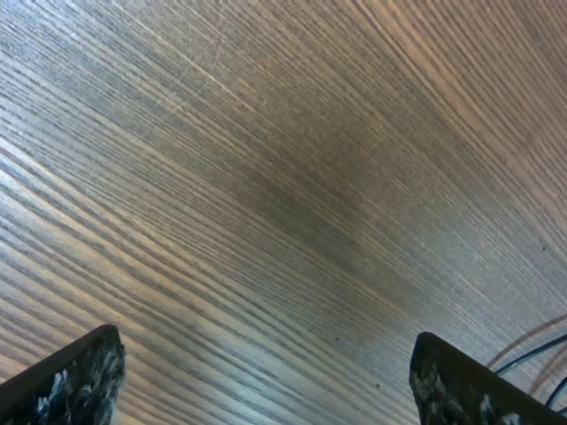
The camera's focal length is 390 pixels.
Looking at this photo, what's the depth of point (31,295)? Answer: 156 mm.
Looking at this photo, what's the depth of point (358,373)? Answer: 216 mm.
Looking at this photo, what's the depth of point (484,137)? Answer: 183 mm.
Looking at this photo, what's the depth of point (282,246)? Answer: 176 mm.
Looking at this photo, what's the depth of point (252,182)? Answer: 162 mm.
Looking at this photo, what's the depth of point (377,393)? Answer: 226 mm.
